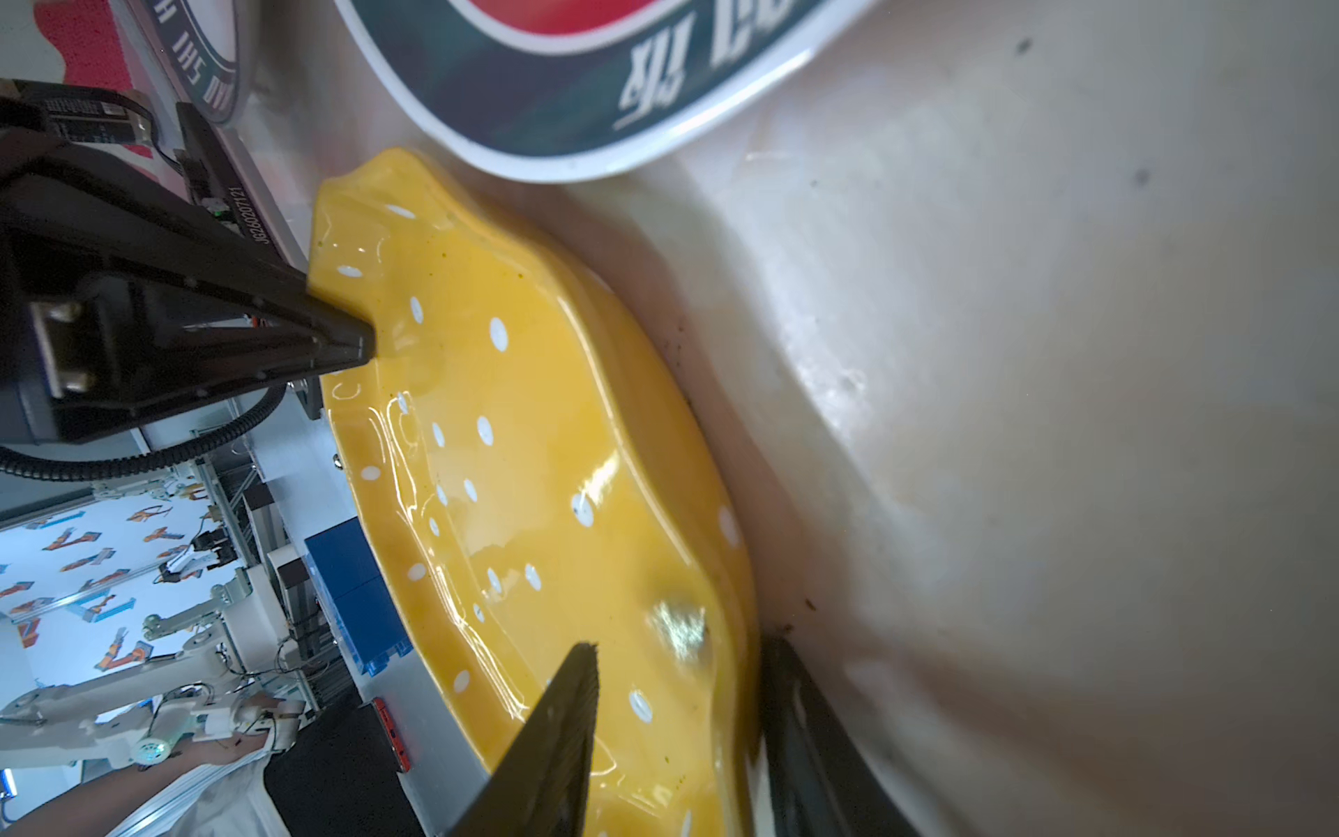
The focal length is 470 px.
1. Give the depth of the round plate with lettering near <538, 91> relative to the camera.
2.9 inches.
